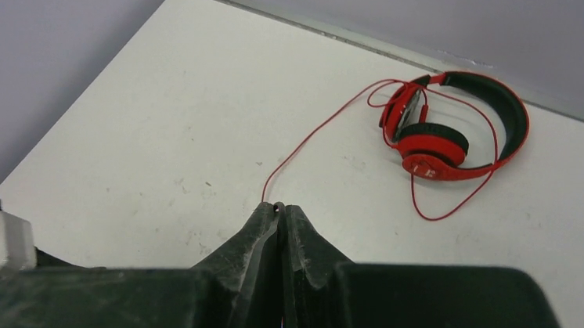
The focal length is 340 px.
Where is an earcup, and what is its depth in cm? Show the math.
Position in the image: (430, 138)
Endpoints: (431, 154), (436, 124)
Size in the image = sqrt((436 - 431)^2 + (154 - 124)^2) = 30 px
Physical size: about 3.9 cm
Depth = focal length * physical size / size in the image = 340 * 3.9 / 30 = 44.2 cm
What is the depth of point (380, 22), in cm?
59.3
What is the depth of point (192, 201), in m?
0.563
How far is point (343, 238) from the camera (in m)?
0.487
